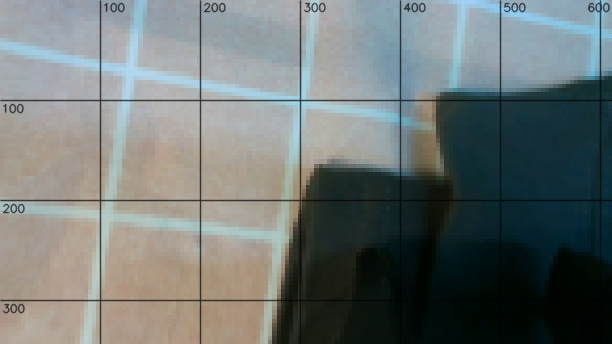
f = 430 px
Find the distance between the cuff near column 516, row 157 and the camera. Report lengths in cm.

about 13.6 centimetres

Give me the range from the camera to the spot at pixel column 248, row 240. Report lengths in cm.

about 12.5 centimetres

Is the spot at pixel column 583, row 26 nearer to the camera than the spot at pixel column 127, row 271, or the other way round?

the spot at pixel column 127, row 271

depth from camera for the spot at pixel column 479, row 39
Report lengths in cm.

about 13.7 centimetres

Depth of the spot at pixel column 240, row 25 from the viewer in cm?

about 12.4 centimetres

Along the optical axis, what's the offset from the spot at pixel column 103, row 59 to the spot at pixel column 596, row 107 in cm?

about 2.3 centimetres

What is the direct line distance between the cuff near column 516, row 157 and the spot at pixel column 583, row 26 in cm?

about 5.1 centimetres

